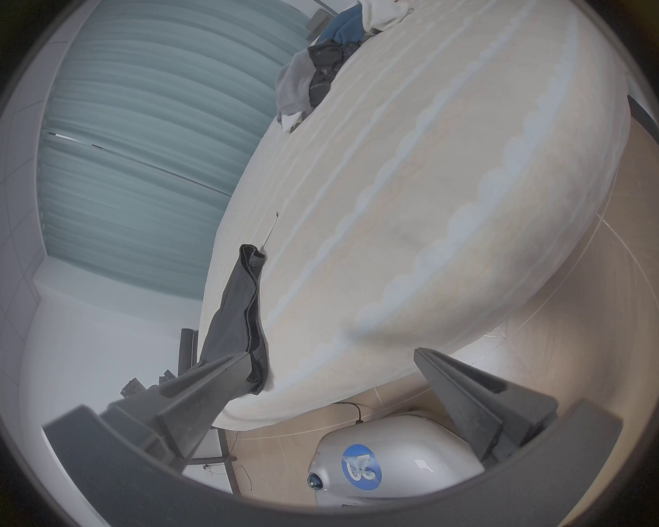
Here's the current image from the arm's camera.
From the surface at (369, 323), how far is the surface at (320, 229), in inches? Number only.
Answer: 4.1
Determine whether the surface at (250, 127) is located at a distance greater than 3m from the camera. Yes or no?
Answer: no
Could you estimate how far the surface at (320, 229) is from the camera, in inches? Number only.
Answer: 7.1
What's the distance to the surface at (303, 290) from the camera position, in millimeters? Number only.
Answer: 175
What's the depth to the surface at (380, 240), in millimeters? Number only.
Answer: 123
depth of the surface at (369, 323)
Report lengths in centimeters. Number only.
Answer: 12.1
